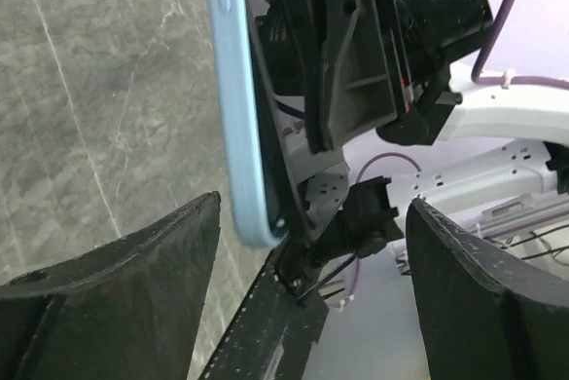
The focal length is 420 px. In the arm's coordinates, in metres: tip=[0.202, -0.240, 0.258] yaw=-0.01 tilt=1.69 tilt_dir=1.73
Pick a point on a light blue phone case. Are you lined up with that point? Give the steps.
Light blue phone case: pixel (240, 108)
Where the gripper would land if lowered vertically: (295, 212)
Offset right in the picture ≈ -0.040 m
Offset up in the picture ≈ 0.010 m
Picture right, in the arm's axes = (cos(yaw), sin(yaw)) = (cos(-0.01), sin(-0.01)) = (1.000, -0.010)
Picture up, in the arm's axes = (-sin(yaw), cos(yaw)) = (0.010, 1.000)
Move = offset right × picture right + offset up × picture up = -0.040 × (1.000, -0.010) + 0.010 × (0.010, 1.000) = (-0.040, 0.010) m
Goal = tip + move = (0.202, -0.240) + (-0.040, 0.010) = (0.162, -0.230) m
Length of the move = √((-0.040)² + 0.010²) = 0.041 m
Lined up (within 0.02 m)? 0.041 ≥ 0.02, so no
